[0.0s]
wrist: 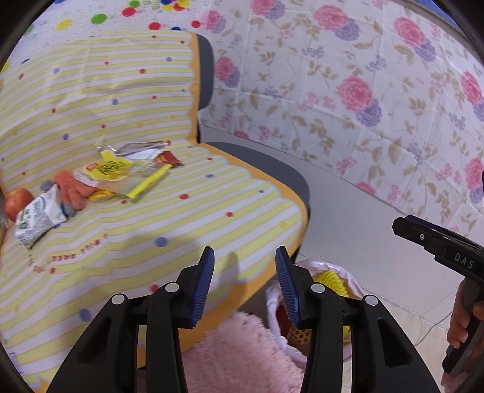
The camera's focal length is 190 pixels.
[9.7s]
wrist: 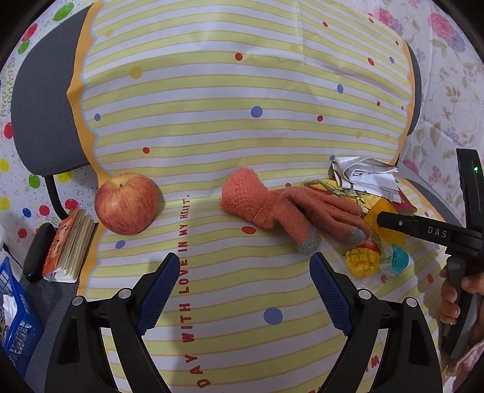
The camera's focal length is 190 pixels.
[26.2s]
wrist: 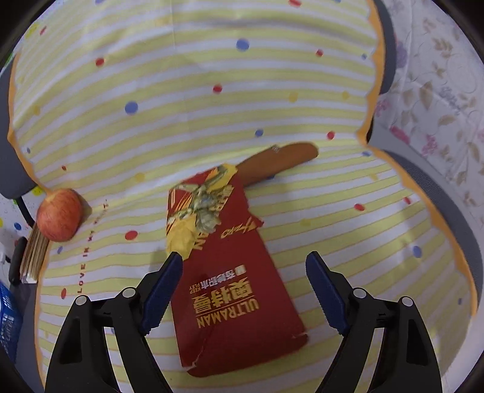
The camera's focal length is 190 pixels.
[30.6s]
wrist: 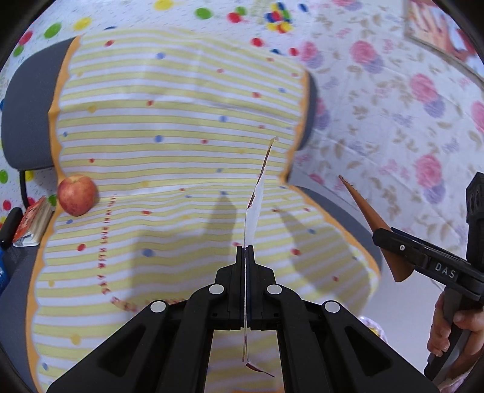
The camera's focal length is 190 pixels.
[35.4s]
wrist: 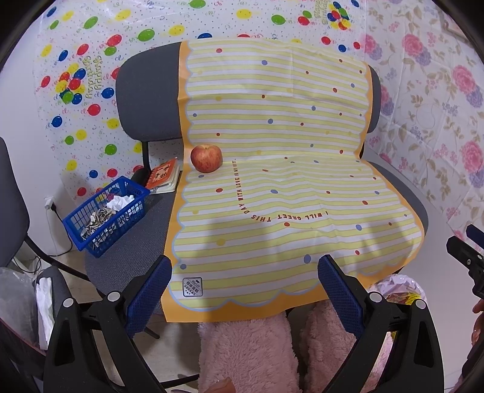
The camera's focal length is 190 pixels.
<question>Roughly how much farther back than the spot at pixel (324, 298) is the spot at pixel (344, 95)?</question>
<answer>~172 mm</answer>
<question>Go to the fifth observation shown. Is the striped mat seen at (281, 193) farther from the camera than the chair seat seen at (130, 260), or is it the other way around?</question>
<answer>the striped mat</answer>
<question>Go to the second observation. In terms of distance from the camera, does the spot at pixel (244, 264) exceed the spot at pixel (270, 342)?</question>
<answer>yes</answer>
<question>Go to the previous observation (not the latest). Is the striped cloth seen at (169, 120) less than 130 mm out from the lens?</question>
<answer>no</answer>
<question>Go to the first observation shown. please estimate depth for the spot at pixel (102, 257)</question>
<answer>~158 mm</answer>
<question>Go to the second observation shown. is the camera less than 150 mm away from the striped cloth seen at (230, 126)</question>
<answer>no</answer>
